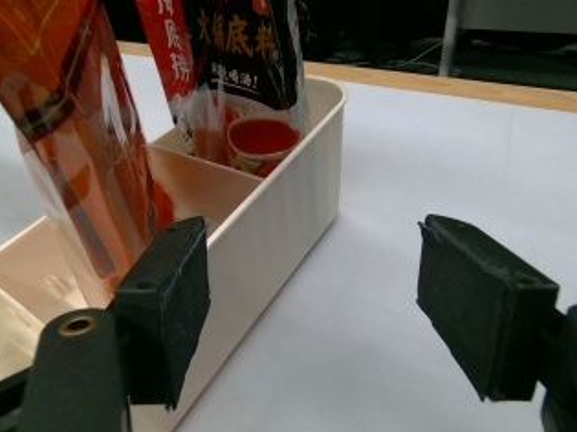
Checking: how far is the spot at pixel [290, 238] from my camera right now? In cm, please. Maybe 22.1 cm.
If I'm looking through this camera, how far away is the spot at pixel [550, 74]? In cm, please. The depth is 165.5 cm.
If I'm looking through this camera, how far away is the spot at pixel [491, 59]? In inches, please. That's 71.5 in.
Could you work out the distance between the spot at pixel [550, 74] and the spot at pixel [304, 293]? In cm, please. Looks like 188.2 cm.
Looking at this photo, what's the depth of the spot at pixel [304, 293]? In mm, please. Depth: 242 mm.
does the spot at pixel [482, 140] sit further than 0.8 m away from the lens Nope.
